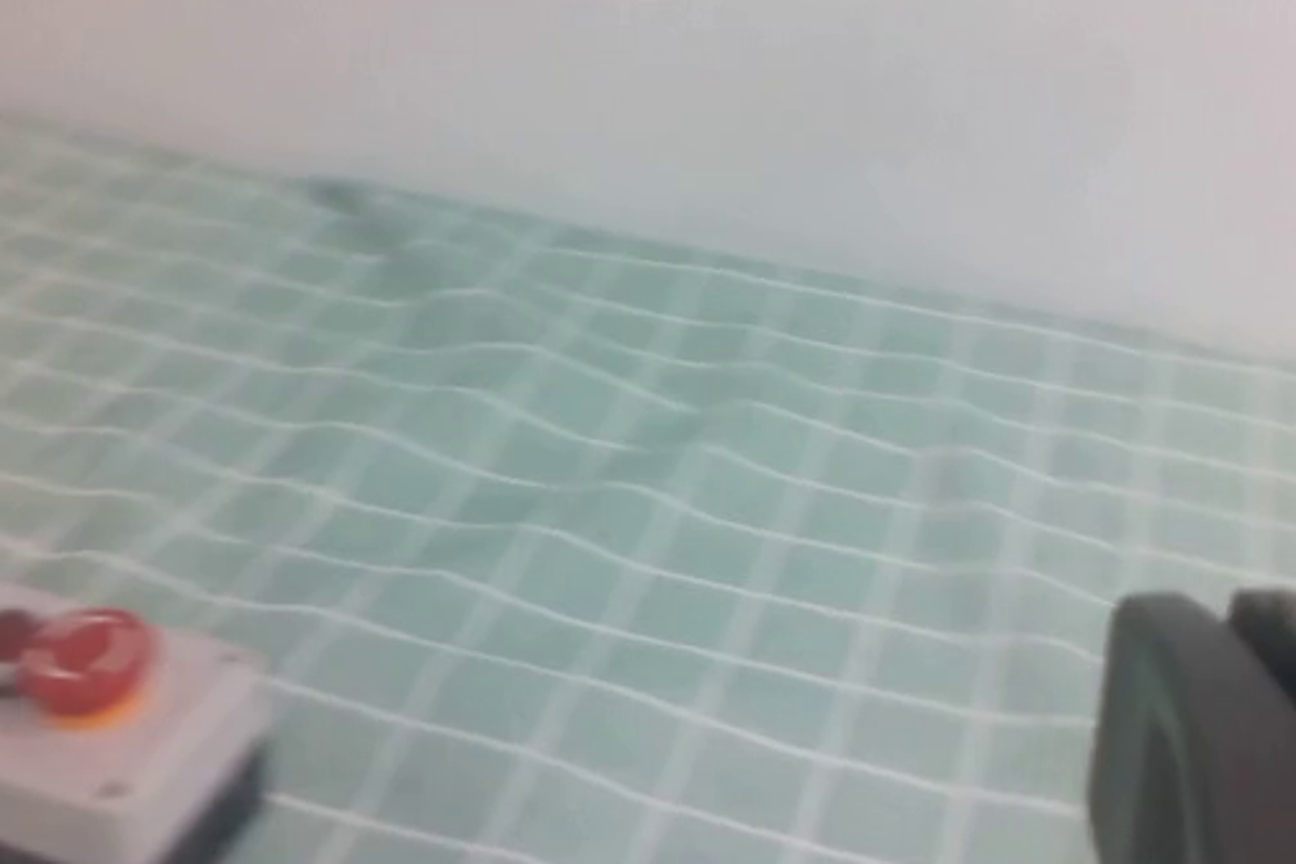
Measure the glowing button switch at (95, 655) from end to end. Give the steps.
Physical span ≈ 3.7 cm
Edges: (46, 712), (130, 615)
Apparent span = √((130 - 46)² + (712 - 615)²) = 128 px
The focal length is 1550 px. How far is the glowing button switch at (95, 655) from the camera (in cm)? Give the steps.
Depth = focal length · physical span / apparent span = 1550 · 3.7 / 128 = 44.8 cm
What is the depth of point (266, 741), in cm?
53.5
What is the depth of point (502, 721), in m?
0.56
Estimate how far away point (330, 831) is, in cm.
51.8
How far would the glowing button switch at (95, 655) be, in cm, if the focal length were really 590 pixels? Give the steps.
Depth = focal length · physical span / apparent span = 590 · 3.7 / 128 = 17.1 cm
